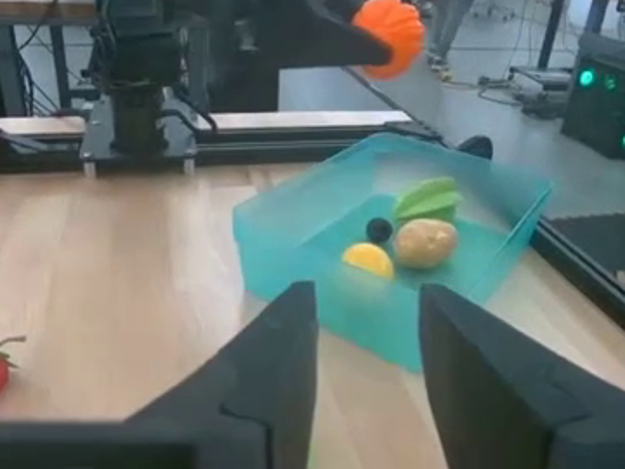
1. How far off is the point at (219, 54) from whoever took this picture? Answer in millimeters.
approx. 387 mm
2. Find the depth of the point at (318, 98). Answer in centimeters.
approx. 346.3 cm
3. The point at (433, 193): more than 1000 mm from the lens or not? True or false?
false
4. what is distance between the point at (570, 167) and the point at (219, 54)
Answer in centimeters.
approx. 287.8 cm
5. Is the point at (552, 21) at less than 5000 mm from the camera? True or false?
true
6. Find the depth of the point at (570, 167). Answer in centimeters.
approx. 289.5 cm
